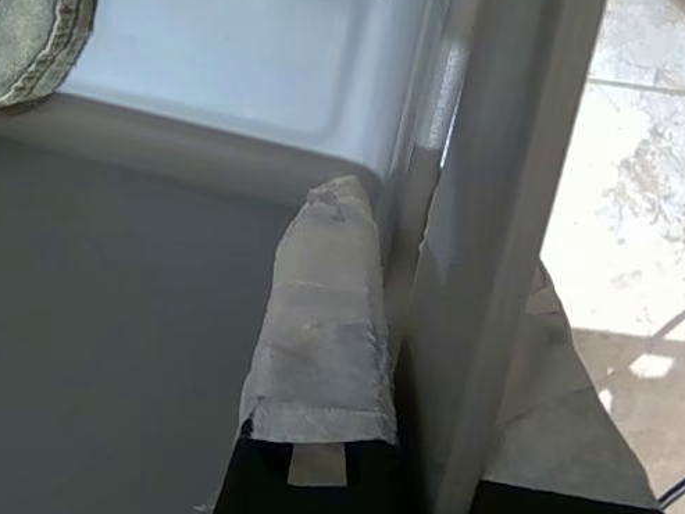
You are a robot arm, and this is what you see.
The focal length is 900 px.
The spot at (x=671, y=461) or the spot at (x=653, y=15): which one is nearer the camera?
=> It looks like the spot at (x=653, y=15) is nearer.
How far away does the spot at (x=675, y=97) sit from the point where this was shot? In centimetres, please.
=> I'd say 61.8 cm.
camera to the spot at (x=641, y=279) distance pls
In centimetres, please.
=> Maybe 66.7 cm.
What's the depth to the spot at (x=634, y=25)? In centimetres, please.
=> It's roughly 60.6 cm from the lens.
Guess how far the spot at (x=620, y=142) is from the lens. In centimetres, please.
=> It's 63.4 cm away.
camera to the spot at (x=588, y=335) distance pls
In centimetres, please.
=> That's 68.7 cm.
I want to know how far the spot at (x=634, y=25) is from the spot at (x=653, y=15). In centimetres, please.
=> About 1.4 cm apart.
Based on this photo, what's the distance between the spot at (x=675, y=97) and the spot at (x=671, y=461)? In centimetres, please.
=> Straight line: 29.0 cm.
